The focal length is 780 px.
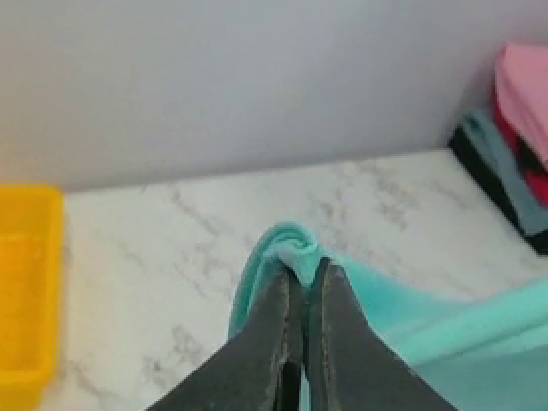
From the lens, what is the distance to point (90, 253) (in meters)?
0.84

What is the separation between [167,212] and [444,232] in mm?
334

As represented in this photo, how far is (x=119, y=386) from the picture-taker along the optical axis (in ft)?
2.35

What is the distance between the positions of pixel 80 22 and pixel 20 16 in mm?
56

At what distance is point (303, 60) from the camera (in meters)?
0.90

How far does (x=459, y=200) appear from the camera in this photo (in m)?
0.99

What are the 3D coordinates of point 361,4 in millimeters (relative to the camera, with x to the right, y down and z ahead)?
(100, -230, 878)

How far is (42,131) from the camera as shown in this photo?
846 millimetres

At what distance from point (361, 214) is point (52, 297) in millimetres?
389

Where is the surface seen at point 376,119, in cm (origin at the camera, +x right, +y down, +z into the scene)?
(13.5, -11.3, 100.6)

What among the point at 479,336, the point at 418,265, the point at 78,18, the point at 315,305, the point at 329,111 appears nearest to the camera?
the point at 315,305

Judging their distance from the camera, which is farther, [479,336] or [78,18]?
[78,18]

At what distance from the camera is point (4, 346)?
733 millimetres

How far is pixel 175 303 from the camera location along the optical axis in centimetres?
80.1

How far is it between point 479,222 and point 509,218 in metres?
0.04

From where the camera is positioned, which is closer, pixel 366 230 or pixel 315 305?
pixel 315 305

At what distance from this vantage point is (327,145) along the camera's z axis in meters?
1.00

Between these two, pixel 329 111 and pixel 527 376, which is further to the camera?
pixel 329 111

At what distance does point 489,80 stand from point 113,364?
0.62m

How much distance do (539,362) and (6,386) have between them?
0.56m

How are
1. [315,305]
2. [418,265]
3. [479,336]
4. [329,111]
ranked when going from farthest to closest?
1. [329,111]
2. [418,265]
3. [479,336]
4. [315,305]

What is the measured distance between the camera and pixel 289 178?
979 millimetres

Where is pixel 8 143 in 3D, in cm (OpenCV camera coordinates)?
(-28.2, -6.7, 84.1)
